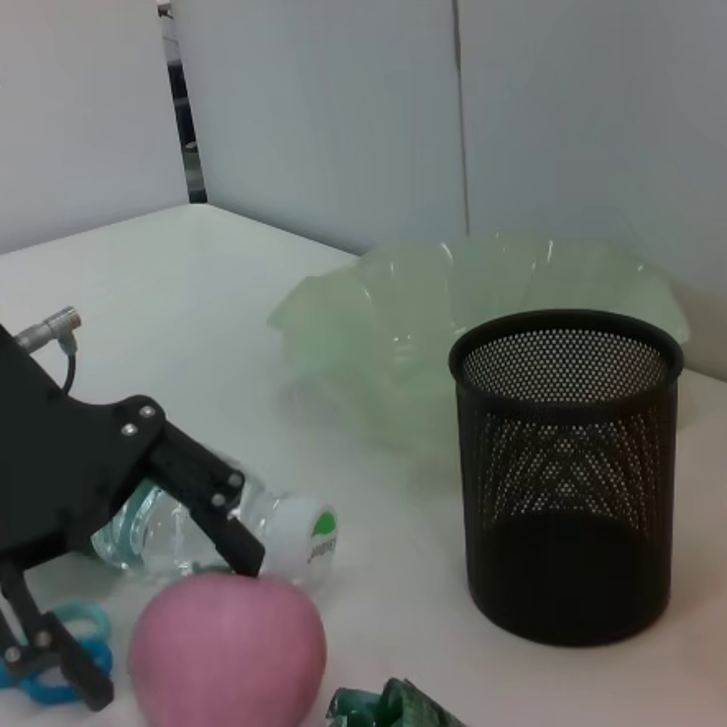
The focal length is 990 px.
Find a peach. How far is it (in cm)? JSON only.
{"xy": [226, 643], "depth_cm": 33.0}
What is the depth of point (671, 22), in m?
0.51
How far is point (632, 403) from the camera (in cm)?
33.3
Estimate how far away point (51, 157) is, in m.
0.93
